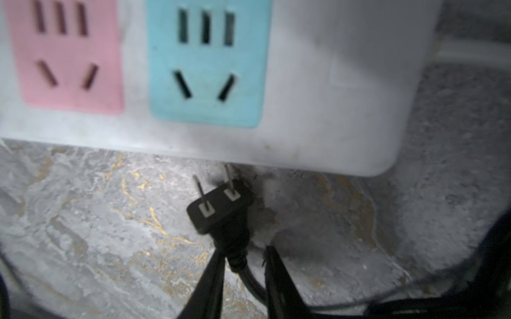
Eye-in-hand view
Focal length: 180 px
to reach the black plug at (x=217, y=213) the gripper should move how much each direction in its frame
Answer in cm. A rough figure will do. left 1 centimetre, up 3 centimetres and back 0 centimetres
